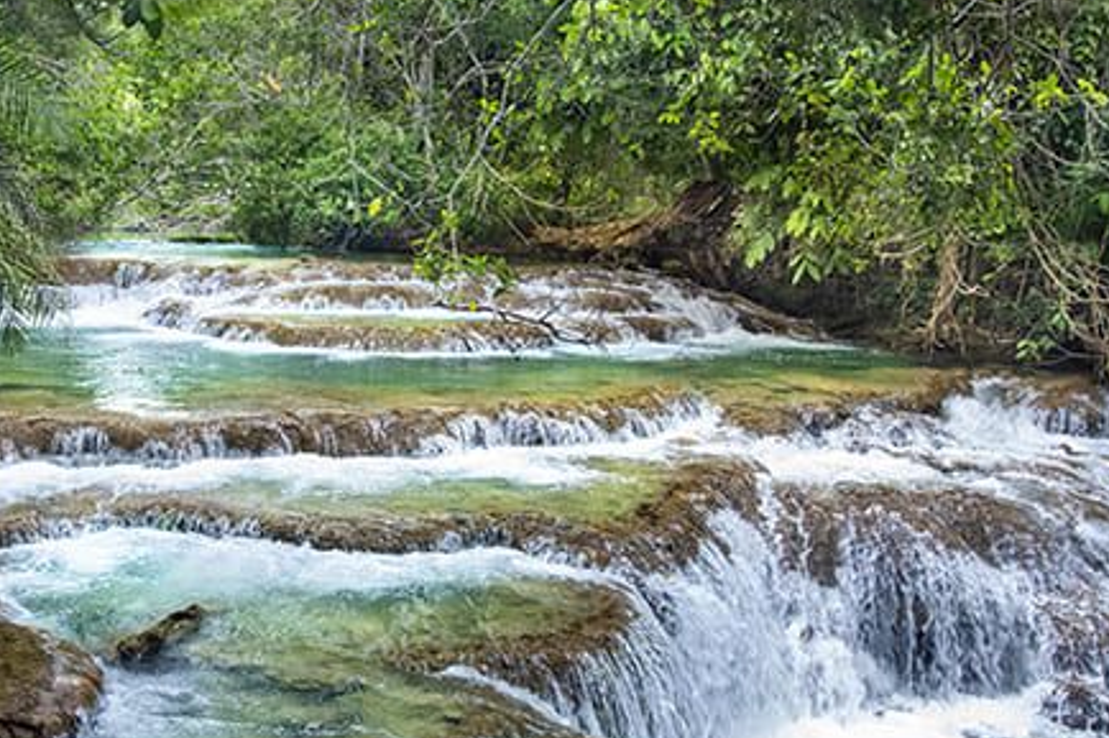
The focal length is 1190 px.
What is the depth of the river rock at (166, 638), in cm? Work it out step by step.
Edges: (115, 661), (207, 611)
Physical size ≈ 42.4 cm
Size in pixels = √((207 − 115)² + (661 − 611)²) = 105 px
Distance from the camera = focal length × physical size / size in pixels = 1190 × 42.4 / 105 = 480.5 cm
